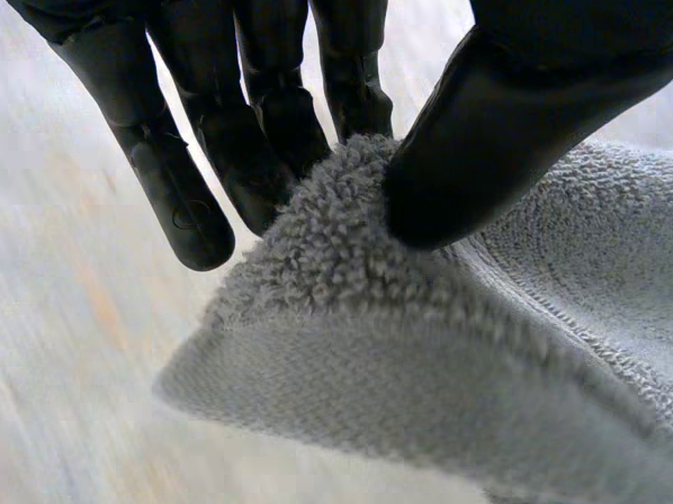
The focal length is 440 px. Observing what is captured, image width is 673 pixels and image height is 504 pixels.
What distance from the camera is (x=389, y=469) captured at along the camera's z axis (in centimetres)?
46.8

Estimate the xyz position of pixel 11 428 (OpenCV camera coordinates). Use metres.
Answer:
(-0.319, 0.173, 0.423)

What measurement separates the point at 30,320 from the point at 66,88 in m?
0.28

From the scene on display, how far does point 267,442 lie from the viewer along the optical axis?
459 millimetres

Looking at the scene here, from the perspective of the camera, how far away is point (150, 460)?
1.428 feet

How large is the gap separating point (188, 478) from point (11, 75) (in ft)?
1.67

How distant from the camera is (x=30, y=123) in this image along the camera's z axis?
1.686ft

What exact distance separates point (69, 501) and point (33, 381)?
12.2cm

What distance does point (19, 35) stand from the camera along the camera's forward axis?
0.54 m

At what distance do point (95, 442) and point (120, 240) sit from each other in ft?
0.70

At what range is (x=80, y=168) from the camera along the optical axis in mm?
510

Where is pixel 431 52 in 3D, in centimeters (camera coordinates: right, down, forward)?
(13.1, -27.5, 61.2)

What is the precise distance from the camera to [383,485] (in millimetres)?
462

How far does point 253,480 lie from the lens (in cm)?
44.4

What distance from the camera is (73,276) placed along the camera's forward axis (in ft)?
1.56

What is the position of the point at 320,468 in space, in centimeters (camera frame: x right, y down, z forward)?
(-1.7, 22.9, 45.8)

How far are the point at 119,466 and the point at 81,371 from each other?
0.10 meters

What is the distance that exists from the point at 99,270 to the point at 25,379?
130 millimetres
